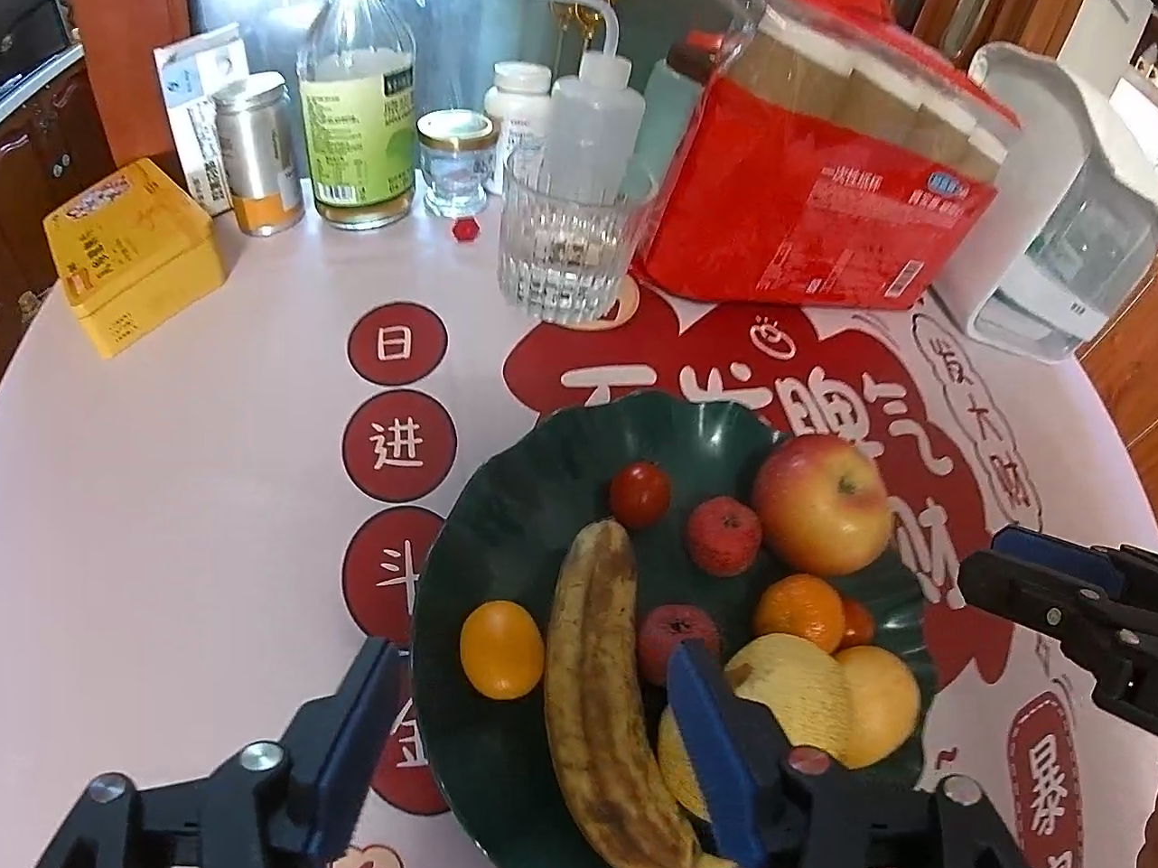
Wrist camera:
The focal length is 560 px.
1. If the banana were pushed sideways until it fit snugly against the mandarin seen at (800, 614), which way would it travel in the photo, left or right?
right
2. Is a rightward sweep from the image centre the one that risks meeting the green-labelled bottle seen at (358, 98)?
no
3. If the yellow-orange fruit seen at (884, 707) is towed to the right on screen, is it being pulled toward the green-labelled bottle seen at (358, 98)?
no
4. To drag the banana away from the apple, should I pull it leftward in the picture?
yes
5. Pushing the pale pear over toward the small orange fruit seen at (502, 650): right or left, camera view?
left
